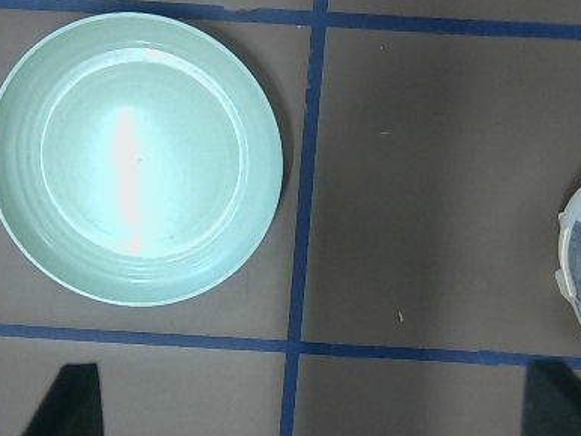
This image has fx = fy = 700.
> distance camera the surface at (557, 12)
I'd estimate 47.6 centimetres.
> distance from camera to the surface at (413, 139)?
Approximately 48.8 centimetres.
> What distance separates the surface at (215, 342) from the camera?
51.1 centimetres from the camera.
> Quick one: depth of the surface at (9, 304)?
Close to 50.2 centimetres.
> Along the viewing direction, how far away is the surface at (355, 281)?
Around 50.6 centimetres.
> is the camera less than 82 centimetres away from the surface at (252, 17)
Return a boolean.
True
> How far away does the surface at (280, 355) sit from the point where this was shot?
About 51.4 centimetres.
